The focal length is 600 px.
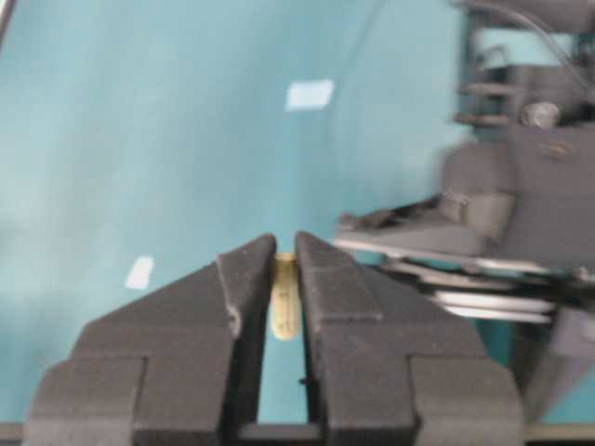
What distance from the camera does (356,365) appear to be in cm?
8.0

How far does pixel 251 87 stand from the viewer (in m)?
0.39

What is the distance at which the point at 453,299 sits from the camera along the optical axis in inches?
10.71

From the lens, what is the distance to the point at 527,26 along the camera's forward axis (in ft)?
0.83

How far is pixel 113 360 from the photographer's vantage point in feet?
0.26

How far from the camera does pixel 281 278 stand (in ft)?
0.48

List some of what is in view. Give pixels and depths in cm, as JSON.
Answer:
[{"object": "rod", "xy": [284, 297], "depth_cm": 14.9}]

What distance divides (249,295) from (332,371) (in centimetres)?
3.1

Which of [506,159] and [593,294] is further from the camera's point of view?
[593,294]

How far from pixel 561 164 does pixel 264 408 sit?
0.680 feet

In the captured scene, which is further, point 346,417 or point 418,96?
point 418,96

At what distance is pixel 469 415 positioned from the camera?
7.7cm

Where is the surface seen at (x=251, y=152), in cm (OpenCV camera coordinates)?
(-2.6, -4.9, 37.5)

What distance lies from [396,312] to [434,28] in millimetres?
351

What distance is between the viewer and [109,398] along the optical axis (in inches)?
3.08

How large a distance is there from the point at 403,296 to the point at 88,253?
28.9 centimetres

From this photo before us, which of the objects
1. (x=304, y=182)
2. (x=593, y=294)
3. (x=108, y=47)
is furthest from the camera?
(x=108, y=47)

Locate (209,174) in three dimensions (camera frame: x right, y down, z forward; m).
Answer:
(-0.052, -0.035, 0.371)
